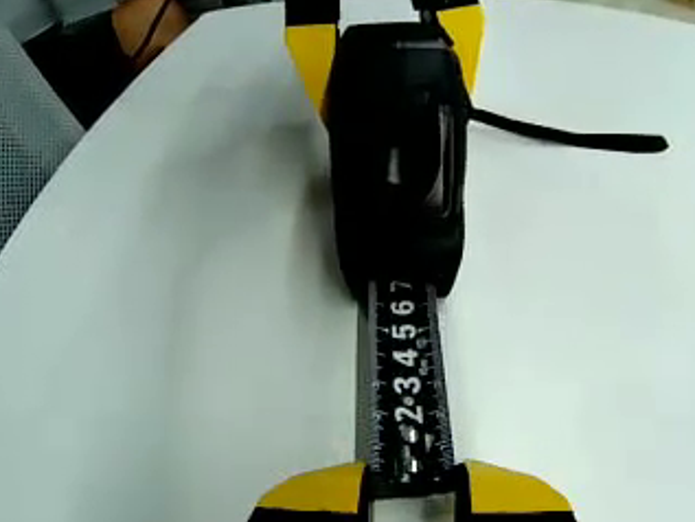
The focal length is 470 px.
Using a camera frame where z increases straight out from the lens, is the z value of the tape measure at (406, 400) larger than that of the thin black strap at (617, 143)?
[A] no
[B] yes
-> A
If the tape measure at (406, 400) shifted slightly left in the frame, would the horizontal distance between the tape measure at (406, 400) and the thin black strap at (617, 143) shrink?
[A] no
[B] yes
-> A
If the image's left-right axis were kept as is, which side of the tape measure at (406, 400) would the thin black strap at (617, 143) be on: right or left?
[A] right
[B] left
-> A
